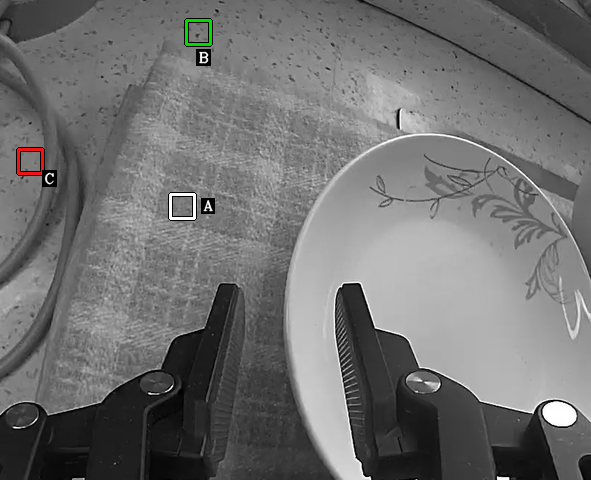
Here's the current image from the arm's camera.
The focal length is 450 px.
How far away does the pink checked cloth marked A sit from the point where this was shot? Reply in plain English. The depth of the pink checked cloth marked A is 17.2 centimetres.
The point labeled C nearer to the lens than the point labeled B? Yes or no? Yes
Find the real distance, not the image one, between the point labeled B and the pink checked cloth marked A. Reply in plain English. The vector from the point labeled B to the pink checked cloth marked A has a length of 13.1 centimetres.
